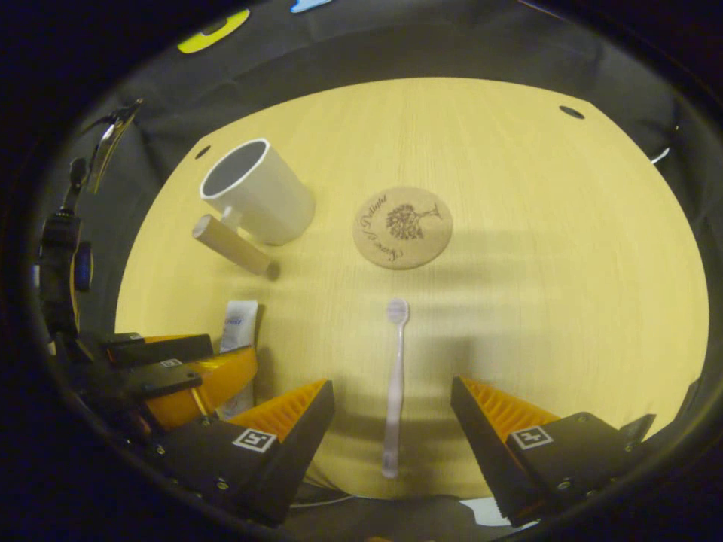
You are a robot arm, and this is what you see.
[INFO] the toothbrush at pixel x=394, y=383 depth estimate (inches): 6.4
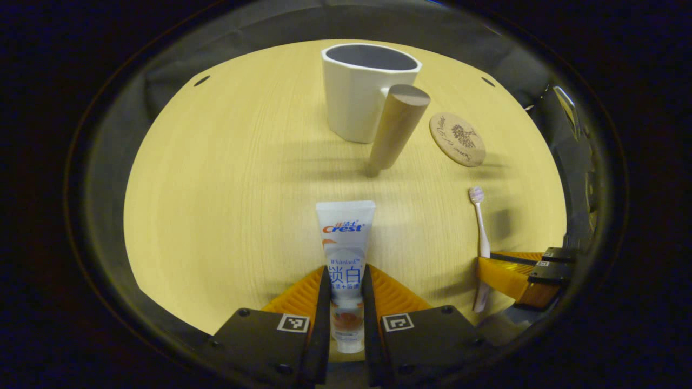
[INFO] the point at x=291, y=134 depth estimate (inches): 6.5
